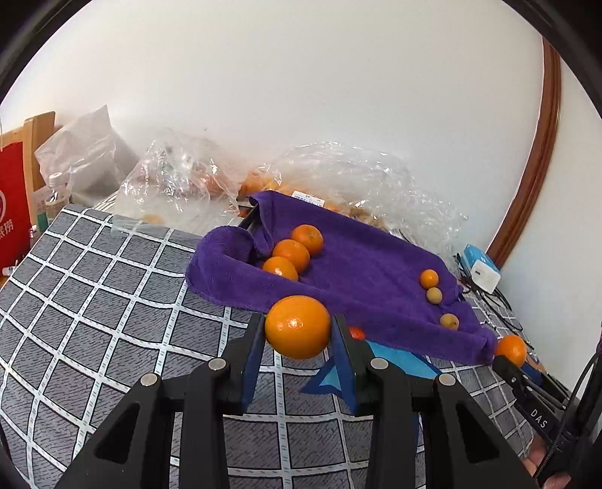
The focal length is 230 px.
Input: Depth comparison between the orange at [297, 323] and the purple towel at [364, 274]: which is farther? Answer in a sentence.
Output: Looking at the orange at [297, 323] and the purple towel at [364, 274], the one further back is the purple towel.
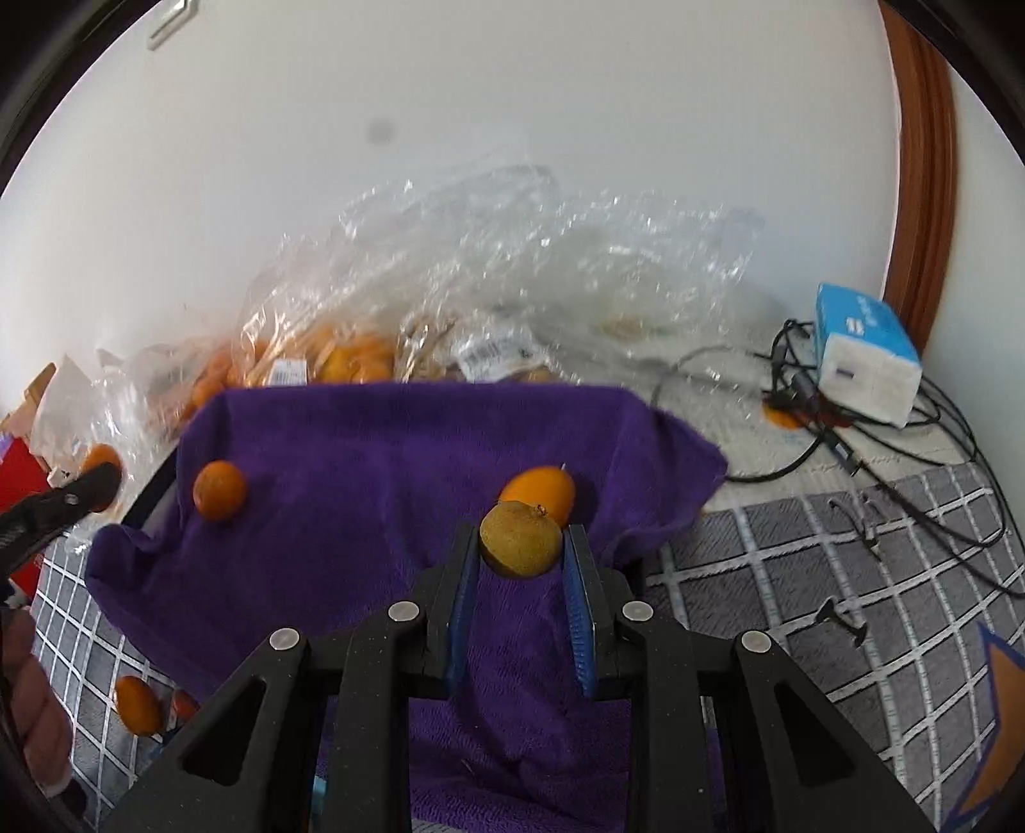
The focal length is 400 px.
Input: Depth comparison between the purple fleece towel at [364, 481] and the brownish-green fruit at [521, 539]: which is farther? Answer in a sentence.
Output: Looking at the purple fleece towel at [364, 481] and the brownish-green fruit at [521, 539], the one further back is the purple fleece towel.
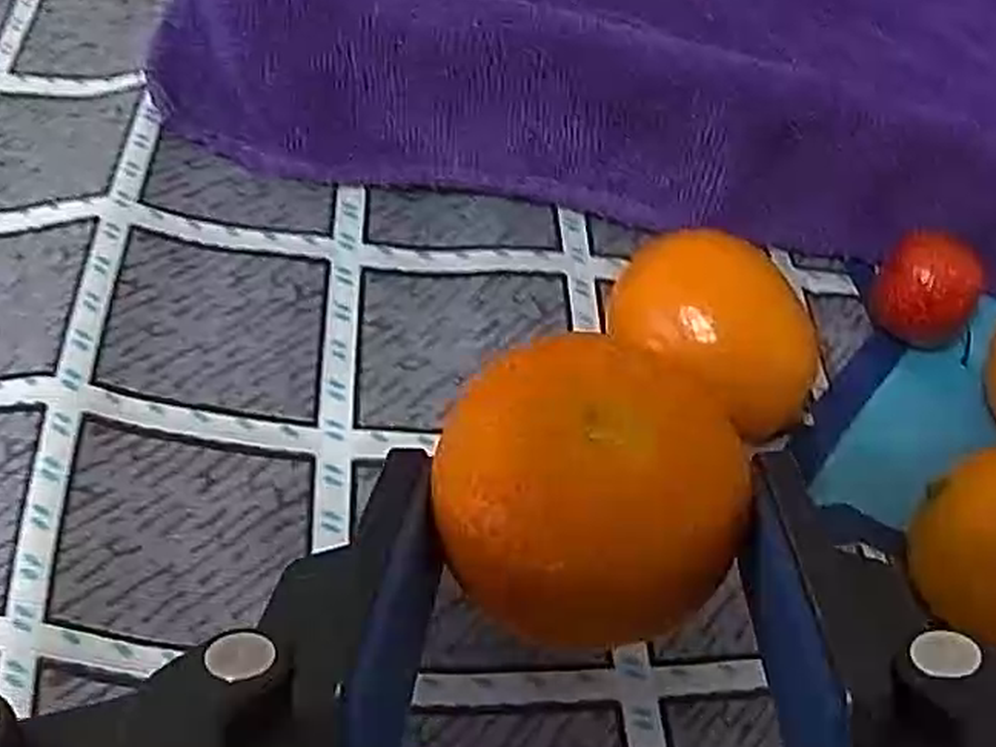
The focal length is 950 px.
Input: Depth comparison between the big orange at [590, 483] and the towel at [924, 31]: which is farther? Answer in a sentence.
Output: Looking at the big orange at [590, 483] and the towel at [924, 31], the one further back is the towel.
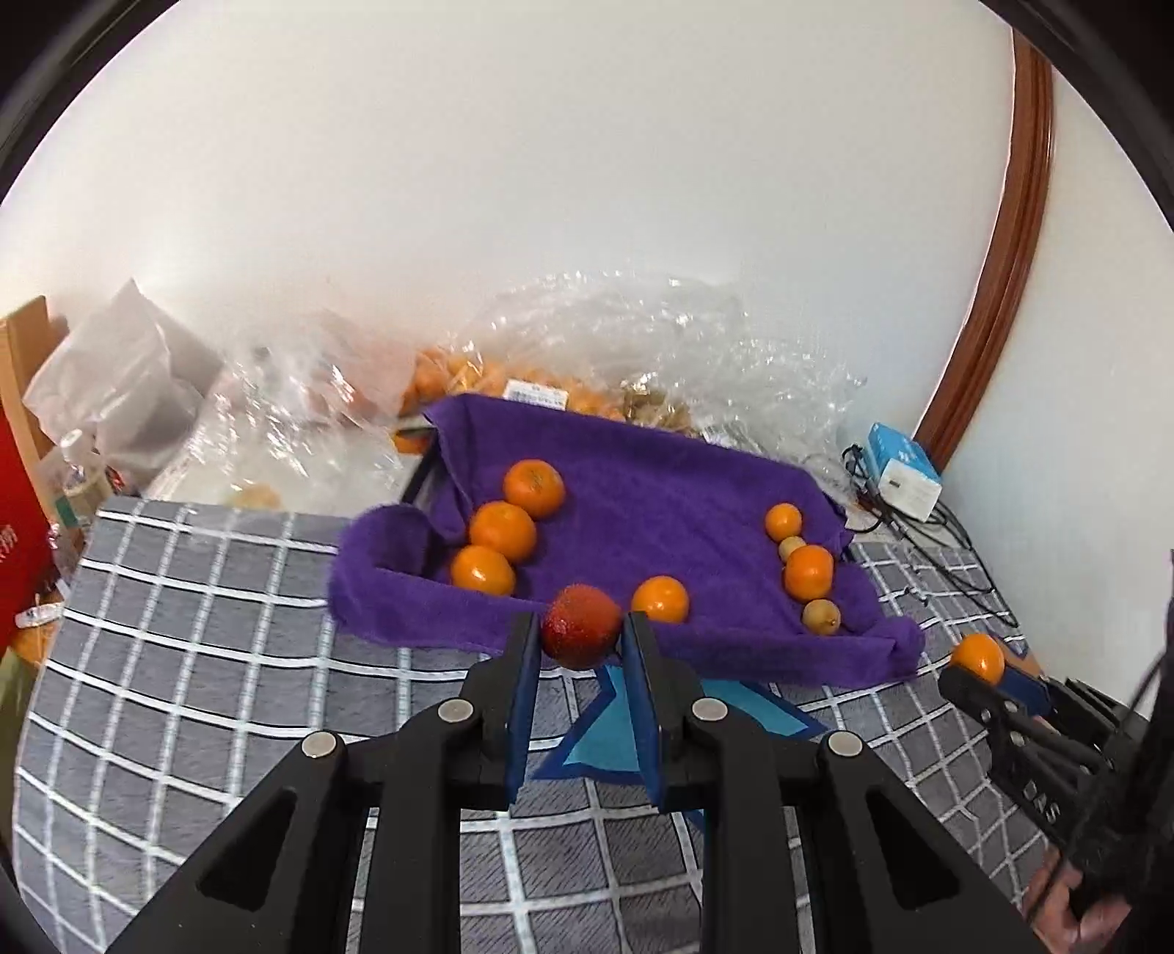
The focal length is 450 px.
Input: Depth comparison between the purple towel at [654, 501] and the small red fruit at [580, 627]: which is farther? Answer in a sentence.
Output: Looking at the purple towel at [654, 501] and the small red fruit at [580, 627], the one further back is the purple towel.
